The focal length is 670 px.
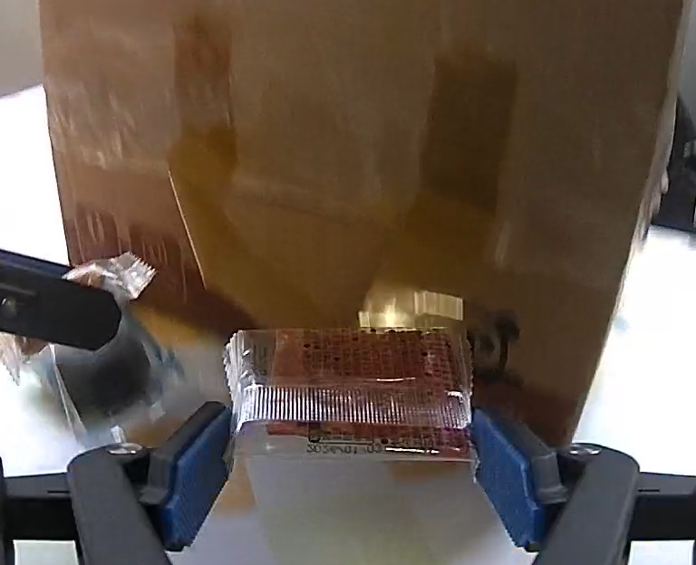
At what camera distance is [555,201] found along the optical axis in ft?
0.698

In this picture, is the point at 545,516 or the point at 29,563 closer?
the point at 545,516

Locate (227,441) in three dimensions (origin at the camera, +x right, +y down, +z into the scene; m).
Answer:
(-0.023, 0.031, 0.130)

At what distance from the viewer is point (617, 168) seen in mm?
199

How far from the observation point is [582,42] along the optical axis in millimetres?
185

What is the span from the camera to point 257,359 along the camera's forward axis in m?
0.150

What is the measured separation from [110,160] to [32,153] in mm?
249

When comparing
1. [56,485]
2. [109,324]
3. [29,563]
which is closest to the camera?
[56,485]

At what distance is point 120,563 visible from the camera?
0.067 meters

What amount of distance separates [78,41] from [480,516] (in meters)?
0.273

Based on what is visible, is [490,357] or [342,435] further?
[490,357]

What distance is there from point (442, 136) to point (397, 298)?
0.184 feet

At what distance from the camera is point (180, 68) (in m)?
0.264

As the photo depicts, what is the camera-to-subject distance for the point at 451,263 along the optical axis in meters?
0.218

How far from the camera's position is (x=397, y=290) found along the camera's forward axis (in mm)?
213

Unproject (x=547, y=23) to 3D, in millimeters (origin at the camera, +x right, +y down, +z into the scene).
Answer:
(60, -77, 187)

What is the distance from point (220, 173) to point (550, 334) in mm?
143
